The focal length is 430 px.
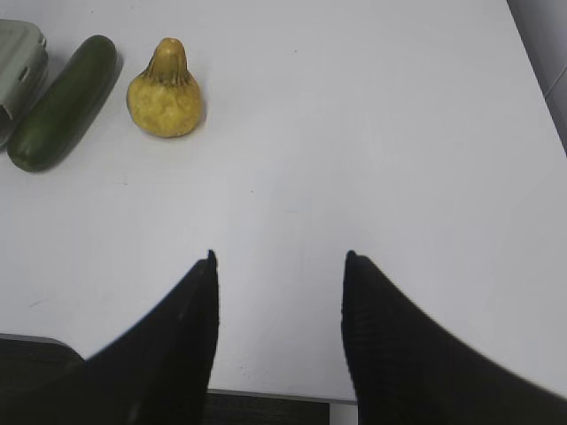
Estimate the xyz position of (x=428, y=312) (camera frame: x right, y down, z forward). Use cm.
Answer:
(11.3, 9.2, 34.5)

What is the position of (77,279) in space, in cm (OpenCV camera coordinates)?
(-16.4, 6.5, 34.5)

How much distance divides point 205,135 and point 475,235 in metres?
0.271

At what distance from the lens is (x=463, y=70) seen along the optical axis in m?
0.512

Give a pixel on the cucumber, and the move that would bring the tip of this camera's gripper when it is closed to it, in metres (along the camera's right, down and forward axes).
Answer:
[63, 105], offset (-0.200, -0.107, 0.275)

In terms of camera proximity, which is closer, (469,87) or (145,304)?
(145,304)

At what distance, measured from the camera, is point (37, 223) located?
0.370 meters

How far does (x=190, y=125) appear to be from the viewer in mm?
413

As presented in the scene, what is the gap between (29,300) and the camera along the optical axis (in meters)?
0.333

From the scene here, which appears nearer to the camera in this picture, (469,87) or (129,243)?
(129,243)

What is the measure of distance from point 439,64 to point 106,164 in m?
0.387

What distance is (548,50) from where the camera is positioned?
0.549 meters

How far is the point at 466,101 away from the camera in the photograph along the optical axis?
19.03 inches

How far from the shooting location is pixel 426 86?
494 mm

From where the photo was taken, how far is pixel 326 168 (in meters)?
0.421

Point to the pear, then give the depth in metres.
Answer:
(166, 89), 0.384 metres

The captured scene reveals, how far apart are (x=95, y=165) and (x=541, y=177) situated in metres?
0.428

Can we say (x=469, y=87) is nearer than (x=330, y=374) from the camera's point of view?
No

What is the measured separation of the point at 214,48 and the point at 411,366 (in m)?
0.496
